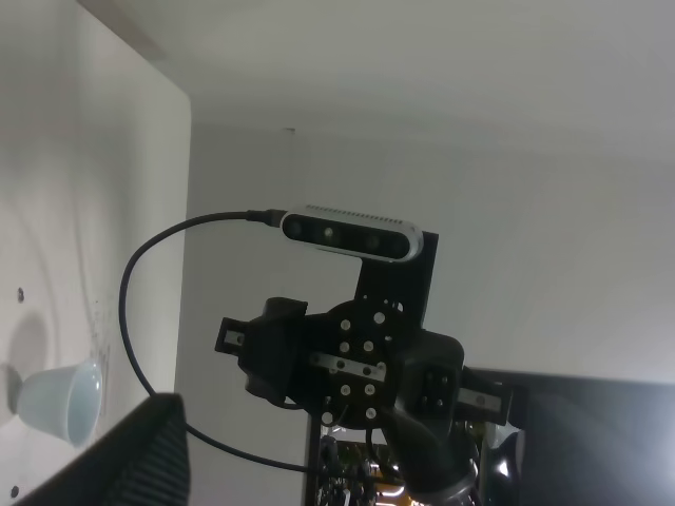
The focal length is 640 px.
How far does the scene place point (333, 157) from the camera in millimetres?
1318

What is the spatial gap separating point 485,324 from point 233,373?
20.86 inches

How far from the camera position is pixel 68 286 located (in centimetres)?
48.1

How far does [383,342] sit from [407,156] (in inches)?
40.67

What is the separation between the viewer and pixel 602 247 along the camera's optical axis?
4.298ft

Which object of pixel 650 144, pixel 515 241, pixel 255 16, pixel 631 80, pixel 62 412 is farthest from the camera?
pixel 515 241

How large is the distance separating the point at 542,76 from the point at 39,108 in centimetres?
56.6

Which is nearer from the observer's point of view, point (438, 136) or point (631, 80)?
point (631, 80)

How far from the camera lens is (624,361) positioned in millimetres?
1334

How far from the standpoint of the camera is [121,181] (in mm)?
577

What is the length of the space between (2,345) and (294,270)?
890 mm

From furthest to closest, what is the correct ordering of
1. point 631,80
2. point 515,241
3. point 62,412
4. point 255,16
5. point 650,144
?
1. point 515,241
2. point 650,144
3. point 631,80
4. point 255,16
5. point 62,412

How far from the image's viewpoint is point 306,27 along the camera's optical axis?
65.6 cm

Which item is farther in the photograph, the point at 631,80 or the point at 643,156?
the point at 643,156

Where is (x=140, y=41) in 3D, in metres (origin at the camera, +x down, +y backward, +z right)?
(-0.249, -0.742, -0.233)

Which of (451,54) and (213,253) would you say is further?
(213,253)

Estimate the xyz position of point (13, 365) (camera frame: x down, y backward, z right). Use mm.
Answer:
(67, -404, -206)

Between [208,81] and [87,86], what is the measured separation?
0.47 m

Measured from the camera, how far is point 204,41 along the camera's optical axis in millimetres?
731

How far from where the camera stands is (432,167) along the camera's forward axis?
4.298ft

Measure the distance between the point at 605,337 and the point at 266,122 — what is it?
817 millimetres

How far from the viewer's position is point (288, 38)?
0.69 meters

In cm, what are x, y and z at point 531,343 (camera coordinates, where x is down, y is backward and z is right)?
(17.7, -133.8, 39.1)
